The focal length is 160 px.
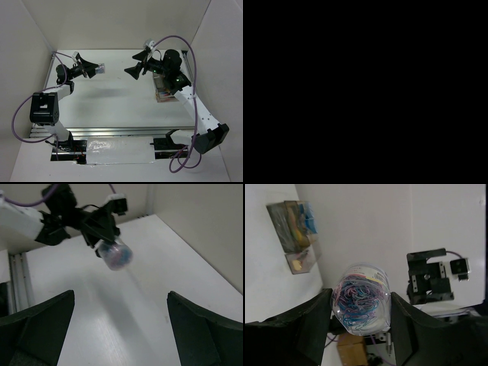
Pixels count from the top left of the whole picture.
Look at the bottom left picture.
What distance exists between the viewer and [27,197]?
24.70 inches

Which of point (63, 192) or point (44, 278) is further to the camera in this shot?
point (44, 278)

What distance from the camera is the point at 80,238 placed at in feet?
2.587

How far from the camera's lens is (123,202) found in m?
0.417

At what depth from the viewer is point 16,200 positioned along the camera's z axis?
618 millimetres

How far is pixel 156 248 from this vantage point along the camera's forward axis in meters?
0.742

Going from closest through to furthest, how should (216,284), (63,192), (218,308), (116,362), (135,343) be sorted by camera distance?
(63,192) < (116,362) < (135,343) < (218,308) < (216,284)

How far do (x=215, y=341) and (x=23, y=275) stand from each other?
0.739 meters

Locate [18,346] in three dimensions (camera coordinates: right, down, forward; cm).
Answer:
(-4.8, 3.4, 7.6)

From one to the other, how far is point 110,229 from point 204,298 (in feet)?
1.465

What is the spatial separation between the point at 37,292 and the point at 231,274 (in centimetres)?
74.0

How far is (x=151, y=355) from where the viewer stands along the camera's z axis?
46.8 cm

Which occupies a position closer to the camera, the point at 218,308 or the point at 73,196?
the point at 73,196

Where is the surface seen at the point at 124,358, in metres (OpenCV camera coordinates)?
(0.010, 0.243, 0.465)

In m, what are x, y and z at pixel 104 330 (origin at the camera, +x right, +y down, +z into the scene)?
(-0.053, 0.177, 0.517)

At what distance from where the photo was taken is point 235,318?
52.9 centimetres

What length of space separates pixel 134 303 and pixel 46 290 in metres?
0.334

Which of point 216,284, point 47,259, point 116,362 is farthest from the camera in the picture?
point 47,259

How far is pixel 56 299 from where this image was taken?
0.392 feet

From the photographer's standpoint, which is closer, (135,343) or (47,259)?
(135,343)

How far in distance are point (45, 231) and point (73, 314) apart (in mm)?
288

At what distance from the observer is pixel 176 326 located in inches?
4.80

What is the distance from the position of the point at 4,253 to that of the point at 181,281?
77.0cm
